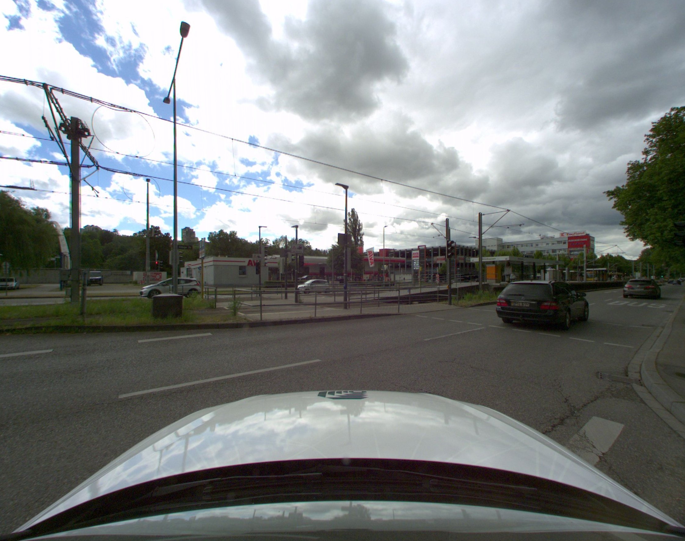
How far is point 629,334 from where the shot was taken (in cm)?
834

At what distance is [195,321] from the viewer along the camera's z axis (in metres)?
8.61

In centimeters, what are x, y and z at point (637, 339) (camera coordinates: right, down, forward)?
(745, 174, 763)

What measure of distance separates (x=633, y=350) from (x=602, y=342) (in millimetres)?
835

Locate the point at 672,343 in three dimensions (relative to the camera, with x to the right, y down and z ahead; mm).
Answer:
(7605, 1678, 6959)

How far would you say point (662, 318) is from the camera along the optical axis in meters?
11.5

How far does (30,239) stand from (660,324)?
215ft

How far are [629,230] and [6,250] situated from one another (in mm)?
81639

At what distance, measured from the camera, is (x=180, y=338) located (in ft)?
22.7

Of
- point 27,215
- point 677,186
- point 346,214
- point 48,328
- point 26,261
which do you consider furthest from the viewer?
point 27,215

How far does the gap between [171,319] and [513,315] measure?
984 cm

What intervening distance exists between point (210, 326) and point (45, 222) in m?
55.1

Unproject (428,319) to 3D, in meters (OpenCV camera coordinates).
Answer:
(2.98, 1.71, 10.45)

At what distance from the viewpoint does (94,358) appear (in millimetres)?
5290

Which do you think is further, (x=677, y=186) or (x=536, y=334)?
(x=677, y=186)

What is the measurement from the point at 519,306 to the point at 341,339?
5.48m

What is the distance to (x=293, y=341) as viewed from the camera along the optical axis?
683 centimetres

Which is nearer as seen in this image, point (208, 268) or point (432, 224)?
point (432, 224)

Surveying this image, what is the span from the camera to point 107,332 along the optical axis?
24.4 feet

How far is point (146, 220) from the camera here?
29.4 meters

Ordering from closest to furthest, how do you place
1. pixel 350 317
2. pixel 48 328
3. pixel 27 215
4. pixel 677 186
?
1. pixel 48 328
2. pixel 350 317
3. pixel 677 186
4. pixel 27 215

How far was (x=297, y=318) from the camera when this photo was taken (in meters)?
9.44

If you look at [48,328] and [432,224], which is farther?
[432,224]
